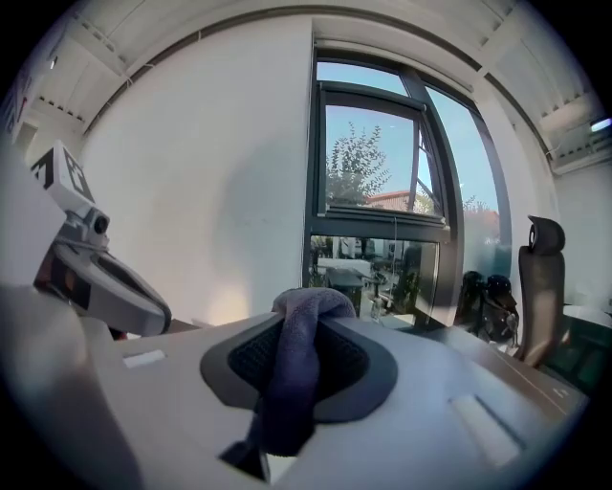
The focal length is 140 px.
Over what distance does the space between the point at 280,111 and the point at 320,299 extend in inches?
19.03

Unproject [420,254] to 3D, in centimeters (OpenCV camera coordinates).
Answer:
(68.5, 6.8, 71.1)

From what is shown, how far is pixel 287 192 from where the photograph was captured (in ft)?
1.064

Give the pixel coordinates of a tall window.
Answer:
(382, 190)

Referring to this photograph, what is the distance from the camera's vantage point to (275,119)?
329 millimetres

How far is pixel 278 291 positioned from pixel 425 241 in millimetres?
725

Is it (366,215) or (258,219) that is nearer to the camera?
(258,219)

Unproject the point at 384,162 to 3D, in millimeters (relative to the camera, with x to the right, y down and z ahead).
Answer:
(447, -440, 671)

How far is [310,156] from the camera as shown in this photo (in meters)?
0.554

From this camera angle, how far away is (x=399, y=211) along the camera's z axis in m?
0.590

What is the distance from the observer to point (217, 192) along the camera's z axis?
33.4 cm

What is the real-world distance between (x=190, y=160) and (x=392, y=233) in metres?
0.816

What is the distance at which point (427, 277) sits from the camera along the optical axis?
690 millimetres

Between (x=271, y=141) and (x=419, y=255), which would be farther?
(x=419, y=255)

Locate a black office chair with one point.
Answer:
(540, 281)

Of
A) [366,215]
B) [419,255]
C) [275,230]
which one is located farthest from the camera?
[419,255]

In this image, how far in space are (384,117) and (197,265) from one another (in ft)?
3.980

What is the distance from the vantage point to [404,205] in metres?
0.659

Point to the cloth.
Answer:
(286, 392)

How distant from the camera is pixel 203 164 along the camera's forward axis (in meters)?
0.338
